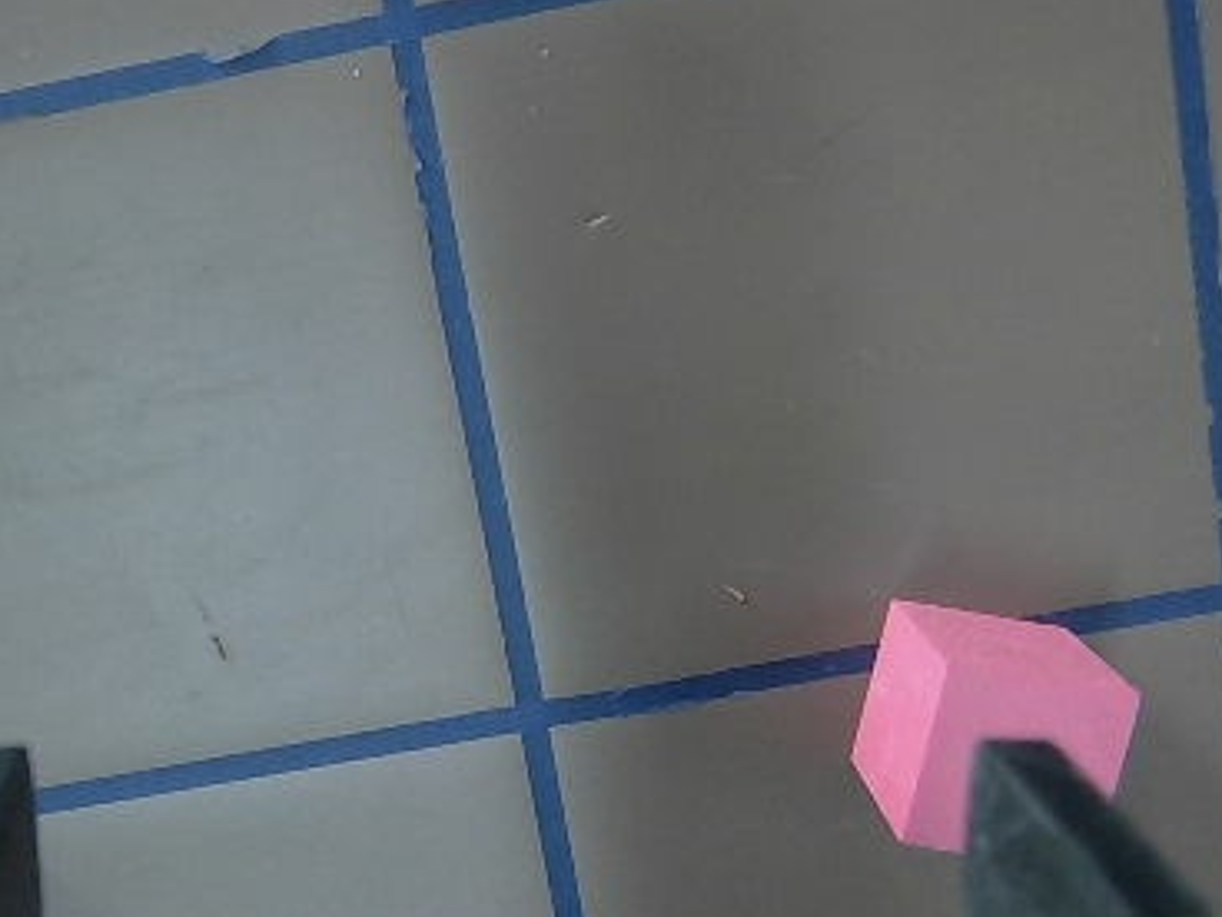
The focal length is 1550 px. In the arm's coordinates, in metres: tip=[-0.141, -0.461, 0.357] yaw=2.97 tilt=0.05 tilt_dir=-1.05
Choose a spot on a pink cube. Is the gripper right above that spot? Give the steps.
Pink cube: at (964, 679)
Where the gripper would land: (483, 329)
Gap right in the image ~ 0.142 m
Gap up in the image ~ -0.096 m
Image right, in the arm's axes = (cos(yaw), sin(yaw)) = (cos(2.97), sin(2.97)) = (-0.985, 0.171)
Image up, in the arm's axes = (-sin(yaw), cos(yaw)) = (-0.171, -0.985)
Move = gap right * image right + gap up * image up = 0.142 * (-0.985, 0.171) + (-0.096) * (-0.171, -0.985) = (-0.123, 0.119) m
Goal = tip + move = (-0.141, -0.461) + (-0.123, 0.119) = (-0.264, -0.342) m
Length of the move = sqrt((-0.123)**2 + 0.119**2) = 0.171 m
Lined up (within 0.02 m)? 0.171 >= 0.02, so no
